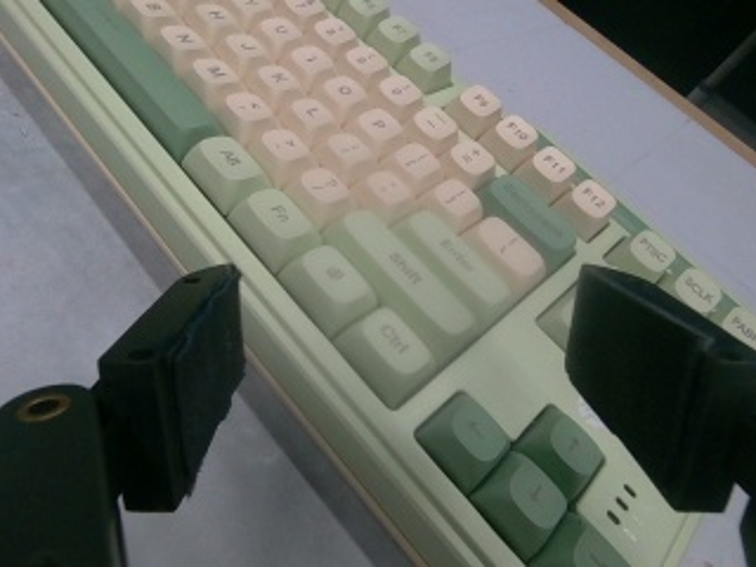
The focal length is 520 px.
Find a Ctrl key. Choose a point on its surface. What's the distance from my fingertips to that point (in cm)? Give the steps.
Where the fingertips would meet: at (405, 313), depth ~ 11.2 cm
Ctrl key: at (381, 348), depth ~ 12.7 cm
Ahead = object depth - fingertip depth = 12.7 - 11.2 = 1.5 cm
Right of the fingertips ~ -0.5 cm
Down from the fingertips ~ 1.0 cm
Total distance = sqrt(ahead**2 + right**2 + down**2) = sqrt(1.5**2 + (-0.5)**2 + 1.0**2) = 1.9 cm
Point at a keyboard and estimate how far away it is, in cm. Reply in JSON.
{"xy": [313, 159], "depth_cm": 16.0}
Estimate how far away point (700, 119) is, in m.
0.41
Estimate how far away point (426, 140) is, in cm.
18.1
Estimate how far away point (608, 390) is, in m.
0.09
